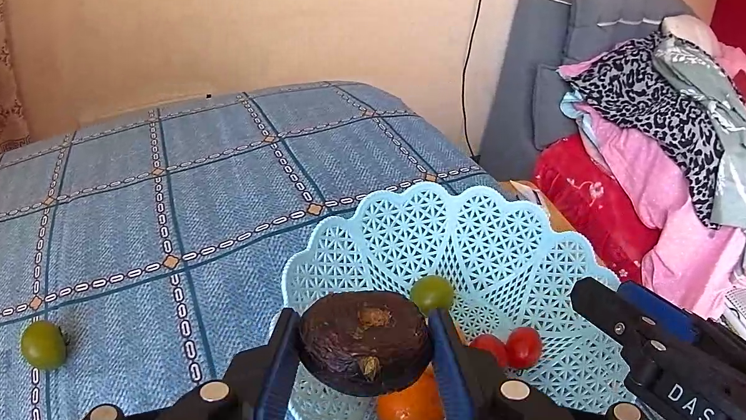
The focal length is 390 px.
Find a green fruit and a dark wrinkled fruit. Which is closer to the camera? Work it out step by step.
Green fruit: pixel (43, 343), depth ≈ 17.6 cm
Dark wrinkled fruit: pixel (366, 343), depth ≈ 10.3 cm
Compare the depths: 10.3 < 17.6
Closer: dark wrinkled fruit
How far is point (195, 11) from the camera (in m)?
0.87
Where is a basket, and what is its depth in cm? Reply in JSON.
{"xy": [512, 270], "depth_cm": 27.0}
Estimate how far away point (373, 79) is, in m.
1.25
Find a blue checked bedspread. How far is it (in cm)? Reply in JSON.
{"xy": [154, 231], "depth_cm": 29.2}
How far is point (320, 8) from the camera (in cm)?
101.6
